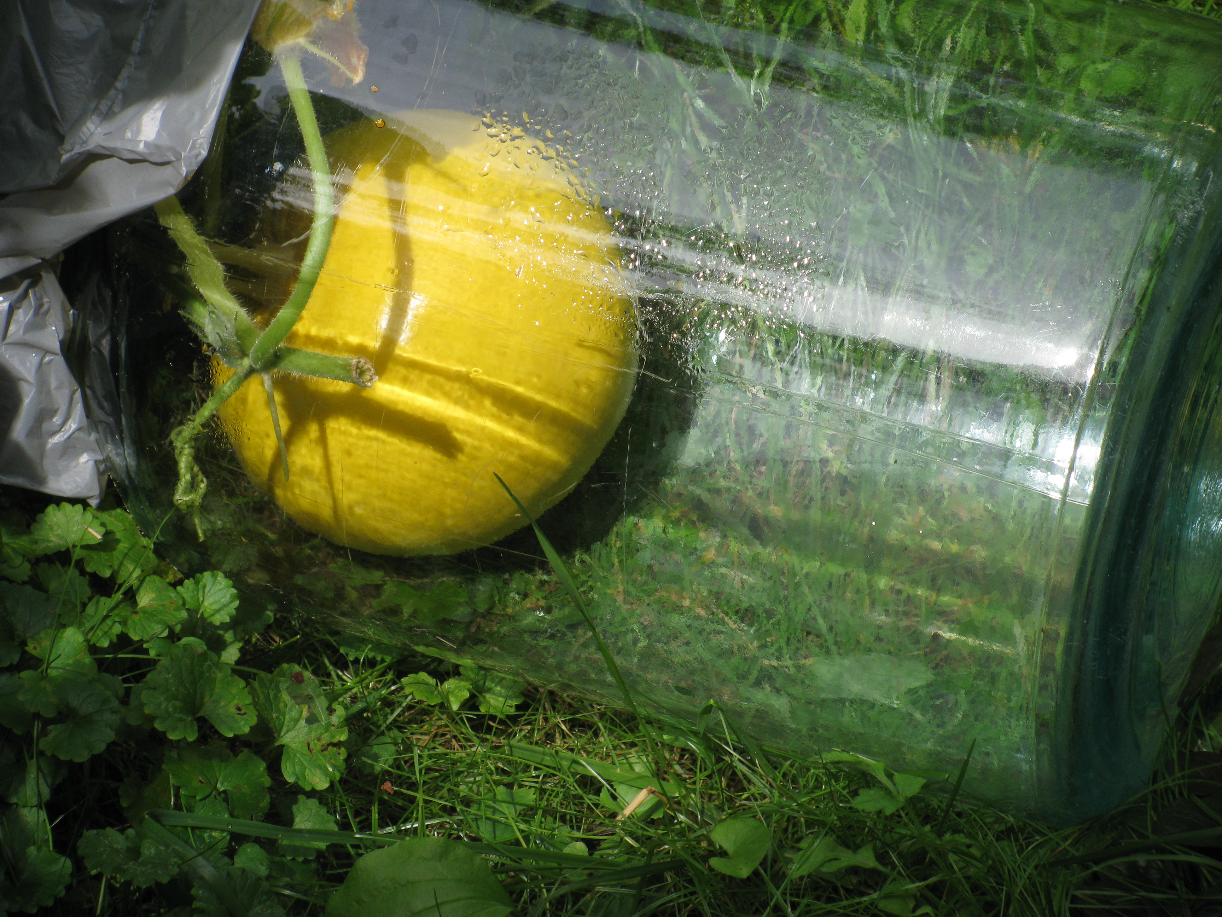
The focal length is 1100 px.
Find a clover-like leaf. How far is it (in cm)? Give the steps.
Pixel: (302, 726)
Edge pixels: (276, 669), (329, 784)
Size in pixels = sqrt((329 - 276)^2 + (784 - 669)^2) = 127 px
Real size: about 3.4 cm
Depth = focal length * real size / size in pixels = 1100 * 3.4 / 127 = 29.4 cm
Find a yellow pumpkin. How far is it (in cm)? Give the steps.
Pixel: (447, 342)
Edge pixels: (374, 552), (521, 133)
Size in pixels = sqrt((521 - 374)^2 + (552 - 133)^2) = 444 px
Real size: about 11.4 cm
Depth = focal length * real size / size in pixels = 1100 * 11.4 / 444 = 28.2 cm
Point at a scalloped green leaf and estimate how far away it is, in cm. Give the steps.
Pixel: (196, 693)
Edge pixels: (148, 675), (257, 718)
Size in pixels = sqrt((257 - 148)^2 + (718 - 675)^2) = 117 px
Real size: about 2.9 cm
Depth = focal length * real size / size in pixels = 1100 * 2.9 / 117 = 27.3 cm
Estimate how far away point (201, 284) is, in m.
0.287
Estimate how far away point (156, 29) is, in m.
0.291
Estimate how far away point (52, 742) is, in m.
0.265
